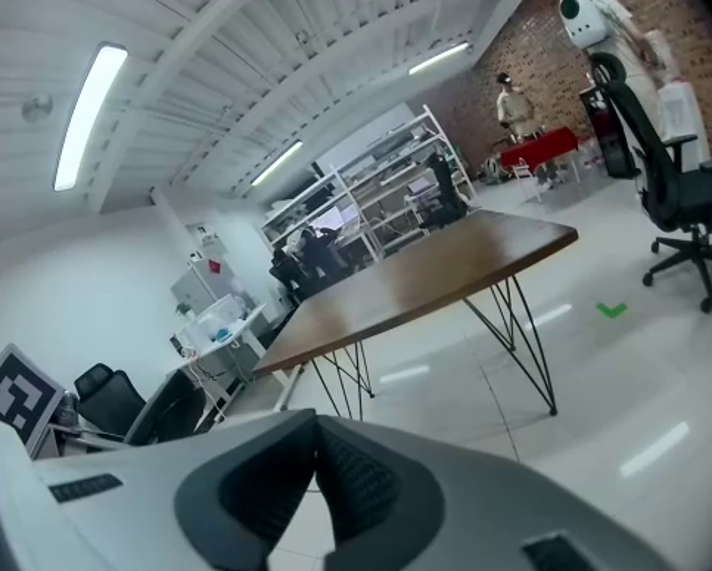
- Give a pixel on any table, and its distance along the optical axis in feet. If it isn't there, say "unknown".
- (x=428, y=279), 1.9ft
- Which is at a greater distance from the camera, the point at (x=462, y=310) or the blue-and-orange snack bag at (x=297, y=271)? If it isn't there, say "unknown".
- unknown
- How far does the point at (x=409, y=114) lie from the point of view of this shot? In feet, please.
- Approximately 19.5ft
